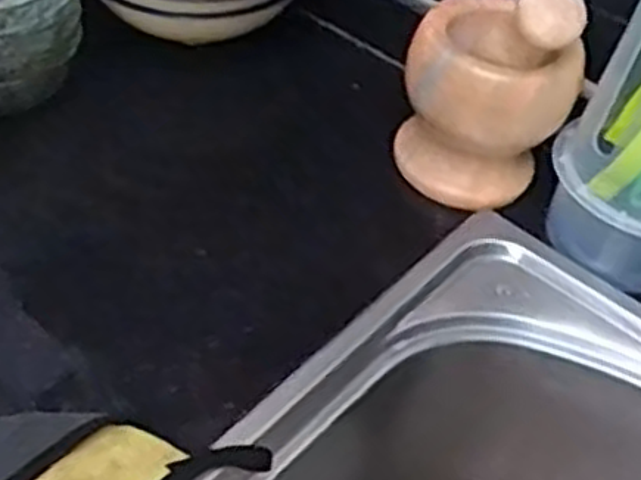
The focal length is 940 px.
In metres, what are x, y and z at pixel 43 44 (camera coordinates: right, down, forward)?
(-0.175, -0.123, 0.577)

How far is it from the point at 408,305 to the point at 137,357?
0.163m

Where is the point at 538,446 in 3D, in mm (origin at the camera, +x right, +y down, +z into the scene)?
(139, 133, 626)

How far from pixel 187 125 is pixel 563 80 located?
26.4 centimetres

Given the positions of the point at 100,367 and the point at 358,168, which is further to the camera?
the point at 358,168

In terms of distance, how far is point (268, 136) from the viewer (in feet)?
2.240

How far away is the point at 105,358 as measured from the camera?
51.2 centimetres

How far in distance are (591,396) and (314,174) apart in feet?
0.750

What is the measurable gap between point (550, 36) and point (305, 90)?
229 mm

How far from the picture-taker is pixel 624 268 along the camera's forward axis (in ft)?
2.012

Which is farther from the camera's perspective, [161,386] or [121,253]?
[121,253]

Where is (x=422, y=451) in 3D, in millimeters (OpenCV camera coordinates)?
(65, 137, 624)

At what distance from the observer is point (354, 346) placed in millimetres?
537

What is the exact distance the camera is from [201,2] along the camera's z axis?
628 millimetres

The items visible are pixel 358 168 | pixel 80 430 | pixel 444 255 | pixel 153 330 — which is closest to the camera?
pixel 80 430

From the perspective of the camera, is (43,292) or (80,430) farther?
(43,292)

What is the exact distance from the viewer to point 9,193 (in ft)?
1.944

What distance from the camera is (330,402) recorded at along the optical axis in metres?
0.517

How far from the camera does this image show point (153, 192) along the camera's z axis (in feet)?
2.038

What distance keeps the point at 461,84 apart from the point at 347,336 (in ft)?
0.535

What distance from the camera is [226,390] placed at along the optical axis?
0.504 metres

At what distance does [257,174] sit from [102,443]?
24.9 centimetres

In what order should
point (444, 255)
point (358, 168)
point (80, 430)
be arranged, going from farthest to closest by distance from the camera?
point (358, 168)
point (444, 255)
point (80, 430)
